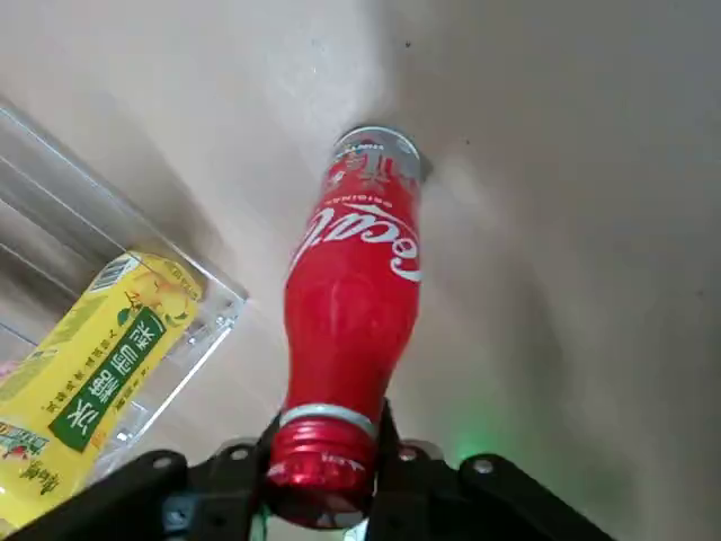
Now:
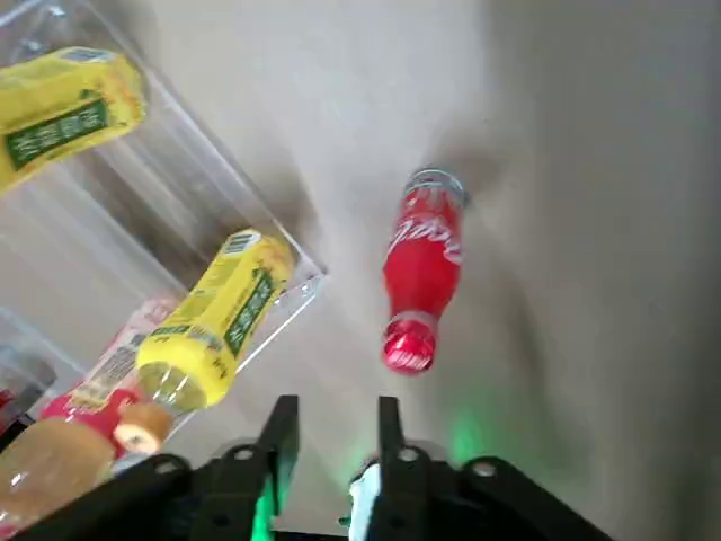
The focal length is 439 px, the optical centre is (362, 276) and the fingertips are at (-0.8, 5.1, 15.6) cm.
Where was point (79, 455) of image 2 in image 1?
out of view
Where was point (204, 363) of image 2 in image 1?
[5, 477]
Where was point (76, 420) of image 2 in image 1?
out of view
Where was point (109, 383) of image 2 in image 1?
out of view
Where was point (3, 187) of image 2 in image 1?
out of view
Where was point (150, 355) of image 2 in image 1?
out of view
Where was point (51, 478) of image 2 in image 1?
out of view
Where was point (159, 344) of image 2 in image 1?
out of view
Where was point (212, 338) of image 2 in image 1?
[18, 436]
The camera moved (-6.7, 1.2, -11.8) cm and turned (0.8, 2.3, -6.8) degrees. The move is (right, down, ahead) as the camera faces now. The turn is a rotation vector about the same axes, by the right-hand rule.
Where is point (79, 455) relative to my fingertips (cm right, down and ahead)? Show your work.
Match in image 1: out of view, so can't triangulate
Depth ~ 28.5 cm
Right of the camera ~ -18.6 cm
Down from the camera ~ 11.8 cm
Offset = (right, down, depth) - fingertips = (-18.6, 11.8, 28.5) - (-0.8, 5.1, 15.6) = (-17.8, 6.7, 12.9) cm
Between the fingers? no
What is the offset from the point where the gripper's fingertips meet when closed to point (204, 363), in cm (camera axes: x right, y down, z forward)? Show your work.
Match in image 1: (5, 477)
Lens distortion: small
With the camera's turn undone = (5, 477) rotated by (-0.8, -2.3, 6.8) degrees = (-50, 445)
Parallax in x = -50 - 204 = -254 px
Pixels from centre = -50 - 362 = -412 px
Depth = (focal length * move right - pixels from centre * move ahead) / parallax = (439 * (-6.7) - (-412) * (-11.8)) / (-254) = (-2941.3 - 4861.6) / (-254) = -7802.9 / (-254) = 30.7 cm
Right of the camera = (x - centre x) * depth / focal length = (204 - 362) * 30.7 / 439 = -11.0 cm
Down from the camera = (y - centre y) * depth / focal length = (363 - 276) * 30.7 / 439 = 6.1 cm
Offset = (right, down, depth) - fingertips = (-11.0, 6.1, 30.7) - (-0.8, 5.1, 15.6) = (-10.2, 1.0, 15.1) cm
Between the fingers? no
